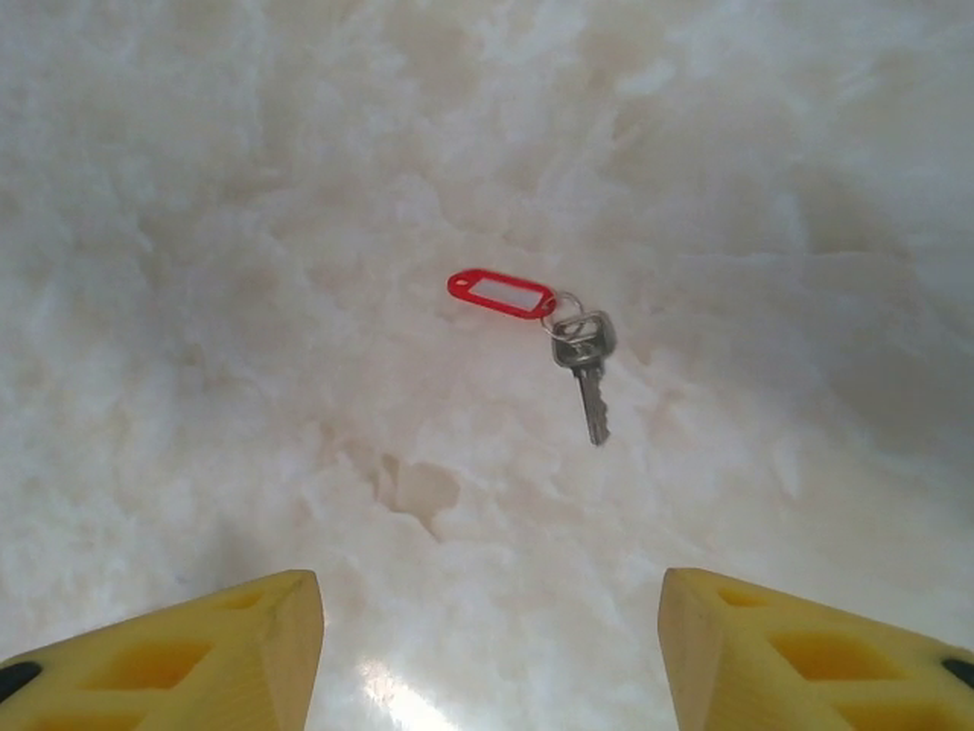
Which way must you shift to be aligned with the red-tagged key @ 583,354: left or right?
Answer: right
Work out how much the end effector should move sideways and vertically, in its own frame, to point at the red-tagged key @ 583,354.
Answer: Right by 3.9 cm / down by 2.7 cm.
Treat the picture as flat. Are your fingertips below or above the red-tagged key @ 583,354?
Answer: Below.
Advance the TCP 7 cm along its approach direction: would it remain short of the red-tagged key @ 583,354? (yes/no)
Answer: Yes.
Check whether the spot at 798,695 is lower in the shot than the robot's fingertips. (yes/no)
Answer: Yes.
